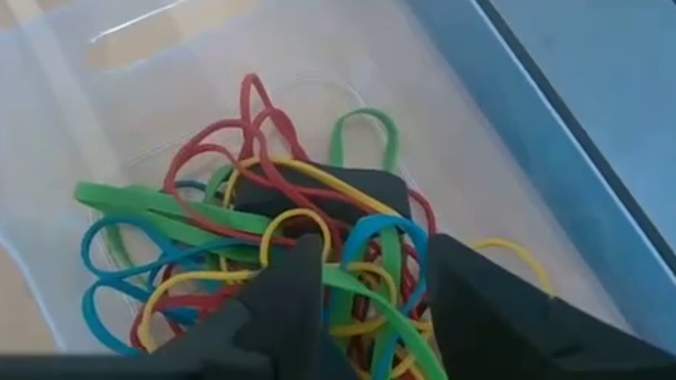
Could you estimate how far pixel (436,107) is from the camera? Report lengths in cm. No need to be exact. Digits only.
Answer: 22
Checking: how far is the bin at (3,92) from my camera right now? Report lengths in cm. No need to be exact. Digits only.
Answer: 19
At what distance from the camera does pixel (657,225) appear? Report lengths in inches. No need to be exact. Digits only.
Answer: 9
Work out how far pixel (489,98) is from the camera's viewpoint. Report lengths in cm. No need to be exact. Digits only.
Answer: 23
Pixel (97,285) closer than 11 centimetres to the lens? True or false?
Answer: false
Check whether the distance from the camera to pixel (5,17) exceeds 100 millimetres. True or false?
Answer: true
